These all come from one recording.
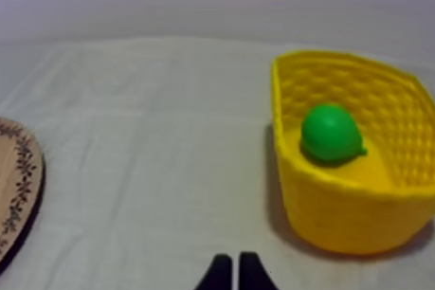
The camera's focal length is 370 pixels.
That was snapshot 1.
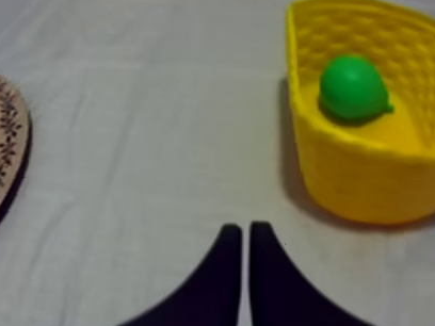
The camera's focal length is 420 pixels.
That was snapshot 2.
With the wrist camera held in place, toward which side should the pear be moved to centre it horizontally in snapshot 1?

left

